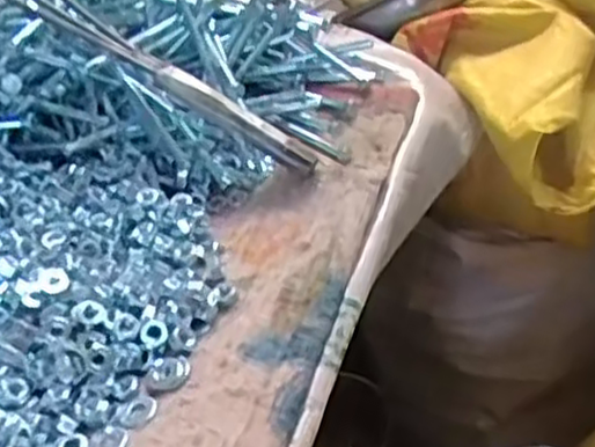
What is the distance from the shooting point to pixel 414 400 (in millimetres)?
872

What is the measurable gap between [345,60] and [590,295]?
0.397m

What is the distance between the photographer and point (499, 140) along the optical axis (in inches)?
22.91

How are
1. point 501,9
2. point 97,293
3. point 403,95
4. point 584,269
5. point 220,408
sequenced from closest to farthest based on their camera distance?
1. point 220,408
2. point 97,293
3. point 403,95
4. point 501,9
5. point 584,269

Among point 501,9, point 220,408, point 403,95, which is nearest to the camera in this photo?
point 220,408

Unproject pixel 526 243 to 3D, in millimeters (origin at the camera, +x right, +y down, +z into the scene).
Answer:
(215, 20, 761)

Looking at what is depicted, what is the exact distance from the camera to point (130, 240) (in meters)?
0.504

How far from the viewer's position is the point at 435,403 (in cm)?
86.3

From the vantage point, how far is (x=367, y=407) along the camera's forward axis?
100.6 centimetres

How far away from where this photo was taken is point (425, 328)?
32.39 inches

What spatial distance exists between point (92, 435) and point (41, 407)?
1.14 inches

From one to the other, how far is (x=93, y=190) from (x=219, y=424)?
0.611ft

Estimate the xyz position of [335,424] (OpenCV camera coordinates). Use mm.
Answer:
(47, 238, 1012)

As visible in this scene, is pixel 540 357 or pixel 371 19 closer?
pixel 371 19

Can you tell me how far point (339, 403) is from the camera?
100.5 centimetres

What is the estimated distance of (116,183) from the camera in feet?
1.758

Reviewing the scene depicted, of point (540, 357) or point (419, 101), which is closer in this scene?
point (419, 101)

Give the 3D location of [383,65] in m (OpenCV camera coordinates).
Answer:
(0.066, -0.121, 0.621)

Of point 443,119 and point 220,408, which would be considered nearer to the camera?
point 220,408

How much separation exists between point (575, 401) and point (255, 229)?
53.0cm

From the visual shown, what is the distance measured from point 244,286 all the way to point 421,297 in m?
0.349

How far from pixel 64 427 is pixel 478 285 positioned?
44.8cm

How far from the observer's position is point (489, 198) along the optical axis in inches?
28.91
